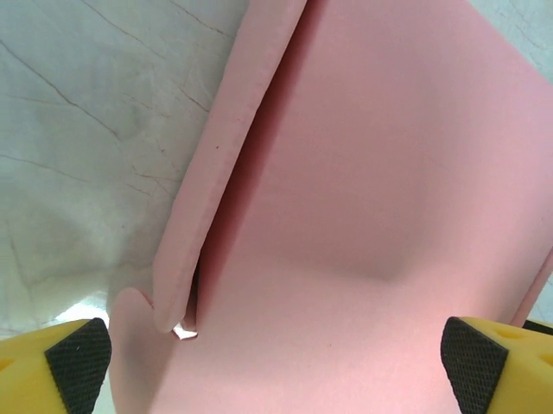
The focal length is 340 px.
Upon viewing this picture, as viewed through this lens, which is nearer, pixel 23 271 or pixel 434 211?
pixel 23 271

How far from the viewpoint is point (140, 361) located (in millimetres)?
100

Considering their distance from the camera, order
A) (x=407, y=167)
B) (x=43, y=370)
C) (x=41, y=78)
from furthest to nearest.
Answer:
(x=407, y=167), (x=41, y=78), (x=43, y=370)

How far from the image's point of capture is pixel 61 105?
0.303 ft

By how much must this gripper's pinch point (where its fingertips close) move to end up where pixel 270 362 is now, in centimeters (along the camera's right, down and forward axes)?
(-0.1, 1.4, 1.4)

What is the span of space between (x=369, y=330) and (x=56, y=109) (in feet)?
0.40

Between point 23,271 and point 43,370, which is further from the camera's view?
point 23,271

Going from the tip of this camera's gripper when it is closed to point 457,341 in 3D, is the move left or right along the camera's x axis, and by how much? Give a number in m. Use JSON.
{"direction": "right", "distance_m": 0.046}

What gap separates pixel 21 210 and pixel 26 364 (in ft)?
0.15

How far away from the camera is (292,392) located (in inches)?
4.48

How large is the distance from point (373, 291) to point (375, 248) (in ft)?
0.05

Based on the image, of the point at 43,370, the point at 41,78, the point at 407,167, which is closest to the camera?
the point at 43,370

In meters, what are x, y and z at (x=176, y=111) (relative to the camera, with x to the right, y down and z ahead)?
(-0.030, -0.030, 0.106)

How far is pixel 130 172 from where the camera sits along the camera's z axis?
0.342 feet

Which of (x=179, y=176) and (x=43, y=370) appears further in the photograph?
(x=179, y=176)

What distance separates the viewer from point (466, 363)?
0.08m

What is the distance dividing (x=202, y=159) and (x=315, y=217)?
0.124 ft

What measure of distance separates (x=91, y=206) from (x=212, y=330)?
52 mm

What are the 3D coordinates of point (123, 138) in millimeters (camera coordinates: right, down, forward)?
(-44, -21, 101)

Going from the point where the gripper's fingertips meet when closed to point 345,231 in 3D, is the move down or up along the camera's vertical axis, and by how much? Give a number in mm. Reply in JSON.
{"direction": "up", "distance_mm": 28}

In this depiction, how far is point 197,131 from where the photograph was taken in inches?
4.33

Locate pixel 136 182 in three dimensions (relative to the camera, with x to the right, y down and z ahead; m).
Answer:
(-0.042, -0.008, 0.106)

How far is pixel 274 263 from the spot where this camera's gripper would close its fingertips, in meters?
0.02

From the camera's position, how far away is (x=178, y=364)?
94mm

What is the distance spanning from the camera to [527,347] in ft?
0.23

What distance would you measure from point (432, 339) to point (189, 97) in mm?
131

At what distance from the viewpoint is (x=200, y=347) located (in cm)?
9.5
